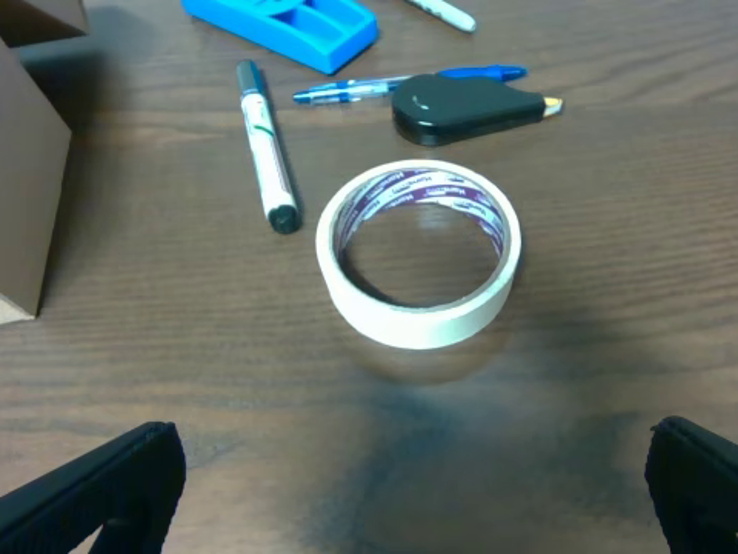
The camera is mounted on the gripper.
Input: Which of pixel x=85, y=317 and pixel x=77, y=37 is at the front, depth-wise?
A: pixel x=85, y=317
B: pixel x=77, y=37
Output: A
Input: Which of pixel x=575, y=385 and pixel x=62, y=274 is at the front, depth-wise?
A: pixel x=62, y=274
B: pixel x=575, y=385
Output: B
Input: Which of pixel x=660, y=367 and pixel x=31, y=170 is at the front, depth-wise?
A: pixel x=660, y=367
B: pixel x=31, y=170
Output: A
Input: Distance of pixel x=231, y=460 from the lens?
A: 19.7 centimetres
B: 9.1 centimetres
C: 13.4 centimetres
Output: A
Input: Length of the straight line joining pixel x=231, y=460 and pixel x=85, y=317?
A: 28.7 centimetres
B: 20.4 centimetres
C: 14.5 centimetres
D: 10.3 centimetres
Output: D
